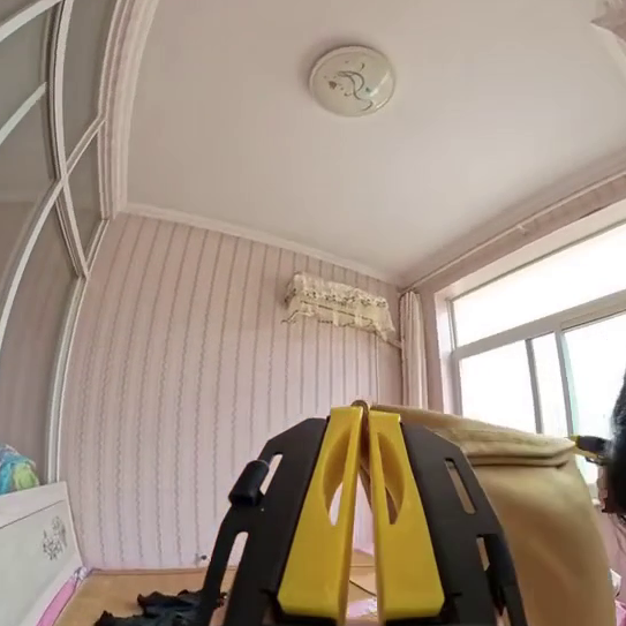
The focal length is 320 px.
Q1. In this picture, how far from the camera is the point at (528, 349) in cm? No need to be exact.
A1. 221 centimetres

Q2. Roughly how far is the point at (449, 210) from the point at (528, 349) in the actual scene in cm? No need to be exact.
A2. 130 centimetres

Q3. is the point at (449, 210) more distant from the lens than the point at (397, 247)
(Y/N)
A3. N

